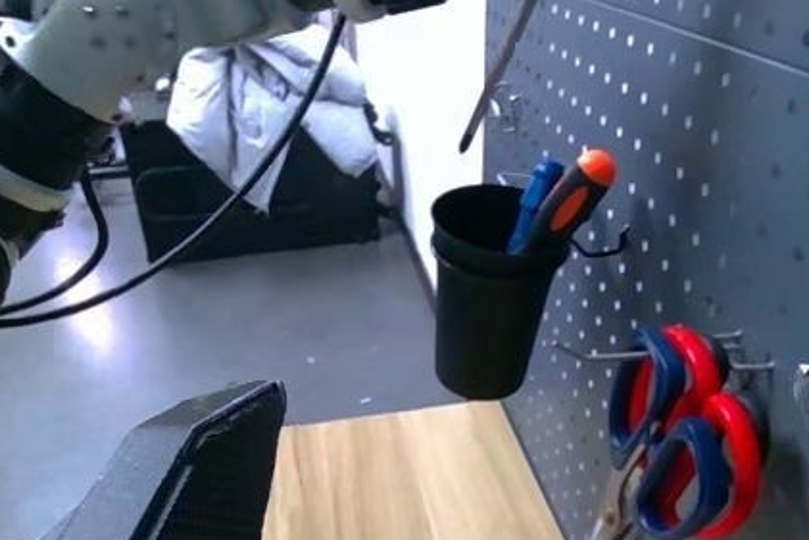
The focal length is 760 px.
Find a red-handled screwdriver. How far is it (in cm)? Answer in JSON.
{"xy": [581, 191], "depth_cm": 37.1}
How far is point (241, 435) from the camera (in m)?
0.087
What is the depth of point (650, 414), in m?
0.312
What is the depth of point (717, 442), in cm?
29.2
